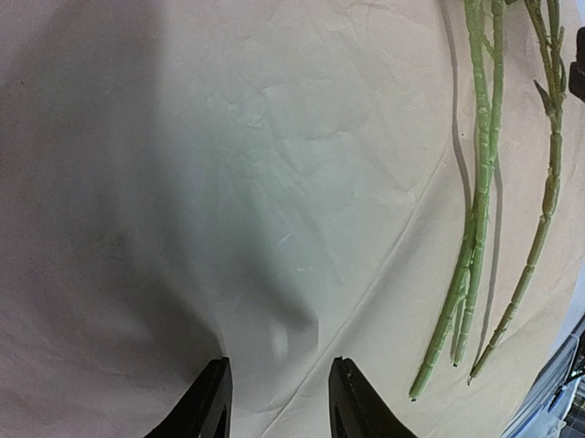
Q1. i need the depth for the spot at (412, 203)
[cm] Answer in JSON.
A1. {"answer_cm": 11.1}

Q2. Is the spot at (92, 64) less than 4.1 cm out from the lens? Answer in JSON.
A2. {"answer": false}

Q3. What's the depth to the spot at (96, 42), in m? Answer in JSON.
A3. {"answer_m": 0.065}

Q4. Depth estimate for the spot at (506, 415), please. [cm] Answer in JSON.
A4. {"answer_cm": 21.4}

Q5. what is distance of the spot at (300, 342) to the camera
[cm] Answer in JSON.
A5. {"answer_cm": 10.3}

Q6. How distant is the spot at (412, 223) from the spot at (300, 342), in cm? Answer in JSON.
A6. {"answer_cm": 6.1}

